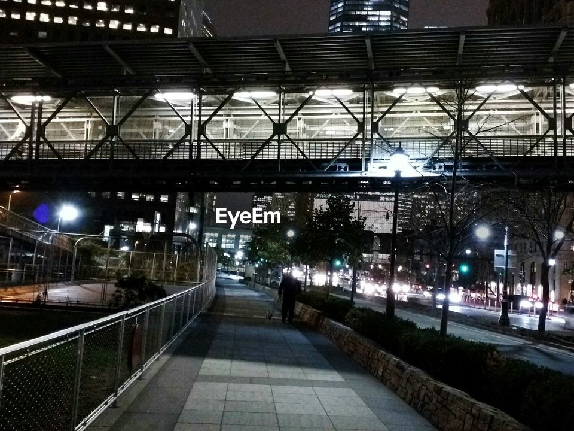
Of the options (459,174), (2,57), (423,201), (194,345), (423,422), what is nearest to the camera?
(423,422)

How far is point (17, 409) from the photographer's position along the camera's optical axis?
5183 mm

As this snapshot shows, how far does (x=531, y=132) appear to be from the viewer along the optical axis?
1031 inches

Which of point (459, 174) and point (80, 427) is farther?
point (459, 174)

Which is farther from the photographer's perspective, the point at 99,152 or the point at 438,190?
the point at 99,152

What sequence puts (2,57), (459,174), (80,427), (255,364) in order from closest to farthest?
(80,427)
(255,364)
(459,174)
(2,57)

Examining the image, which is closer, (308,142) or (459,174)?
(459,174)

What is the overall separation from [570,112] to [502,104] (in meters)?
3.63

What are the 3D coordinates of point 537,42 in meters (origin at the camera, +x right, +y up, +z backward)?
(9.05, 6.27, -20.14)

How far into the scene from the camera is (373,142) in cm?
2491

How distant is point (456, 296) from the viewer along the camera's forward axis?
194ft

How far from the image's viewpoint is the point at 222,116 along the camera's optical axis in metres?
28.0

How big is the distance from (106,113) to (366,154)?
14.8 metres

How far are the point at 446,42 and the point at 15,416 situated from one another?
19090 mm

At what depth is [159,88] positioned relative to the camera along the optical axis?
23.5 metres

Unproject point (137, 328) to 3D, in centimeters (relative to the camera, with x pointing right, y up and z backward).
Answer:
(-224, -170, -869)

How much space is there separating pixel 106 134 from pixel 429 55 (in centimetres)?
1357

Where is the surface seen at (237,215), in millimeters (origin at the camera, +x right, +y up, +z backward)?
(-4335, -23, -49941)

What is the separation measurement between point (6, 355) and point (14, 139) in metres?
31.8

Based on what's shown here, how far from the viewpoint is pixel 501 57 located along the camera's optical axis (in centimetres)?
2096

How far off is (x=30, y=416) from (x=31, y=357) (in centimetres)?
60

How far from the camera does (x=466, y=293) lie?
201 ft

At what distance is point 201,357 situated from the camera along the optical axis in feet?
41.0
